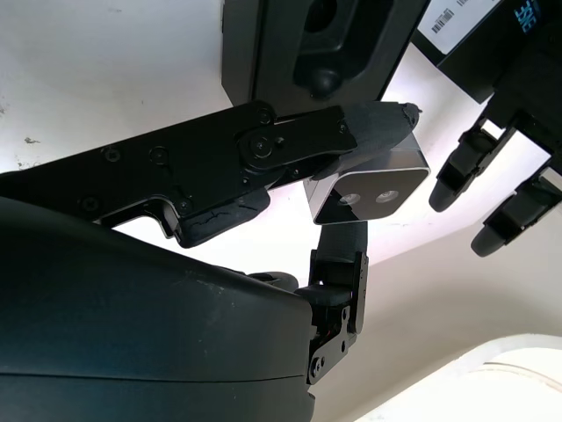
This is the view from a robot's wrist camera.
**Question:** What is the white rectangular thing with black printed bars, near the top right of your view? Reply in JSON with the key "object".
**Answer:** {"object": "barcode label"}

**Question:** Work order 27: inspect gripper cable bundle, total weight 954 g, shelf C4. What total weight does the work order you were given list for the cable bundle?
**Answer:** 954 g

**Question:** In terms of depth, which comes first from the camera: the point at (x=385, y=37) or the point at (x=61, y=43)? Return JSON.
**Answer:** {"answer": "point at (x=61, y=43)"}

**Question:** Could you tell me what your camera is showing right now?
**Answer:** Black robotic fingers surround a small silver-edged device with a dark face, with other black equipment nearby over a pale surface.

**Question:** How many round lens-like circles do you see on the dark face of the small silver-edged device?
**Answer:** Two

